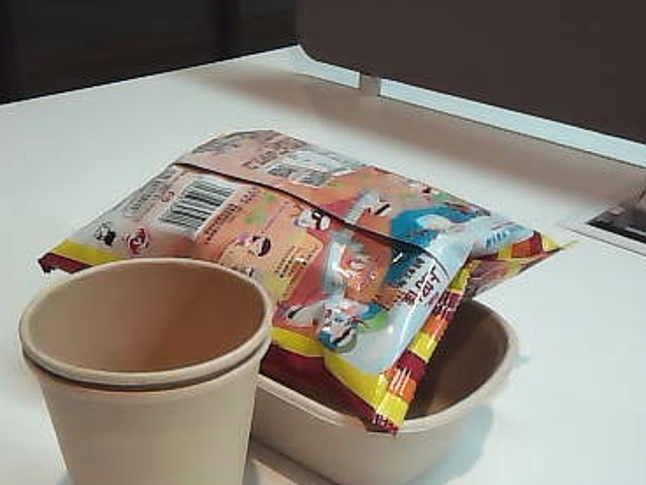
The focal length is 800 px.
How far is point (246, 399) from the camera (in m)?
0.246
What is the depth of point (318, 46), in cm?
84.2
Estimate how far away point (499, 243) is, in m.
0.327
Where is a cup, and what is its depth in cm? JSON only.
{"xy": [148, 347], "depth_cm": 29.0}
